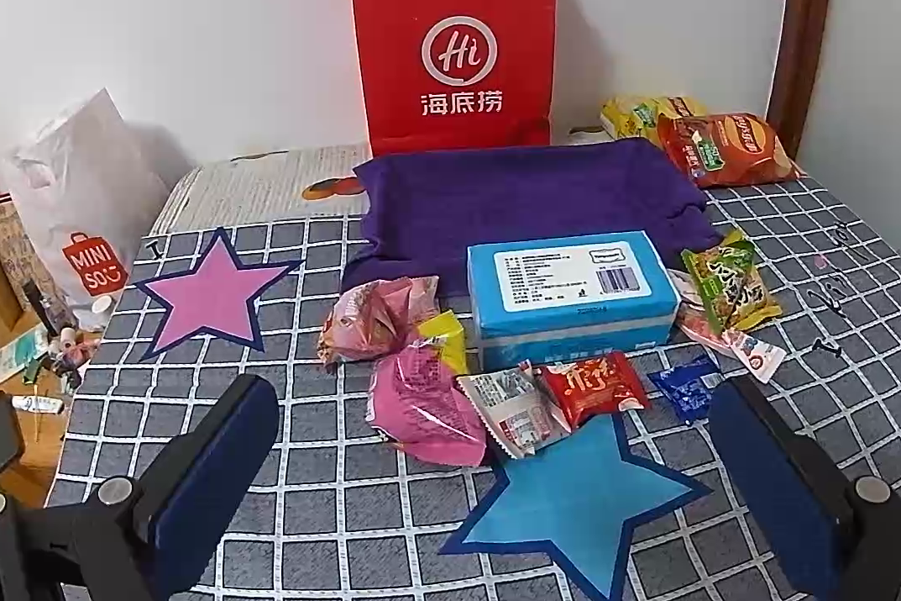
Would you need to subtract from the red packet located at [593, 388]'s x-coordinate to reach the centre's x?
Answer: Yes
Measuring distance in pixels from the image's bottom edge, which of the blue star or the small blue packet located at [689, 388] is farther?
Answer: The small blue packet
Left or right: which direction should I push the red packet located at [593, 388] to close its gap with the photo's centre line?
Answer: Left
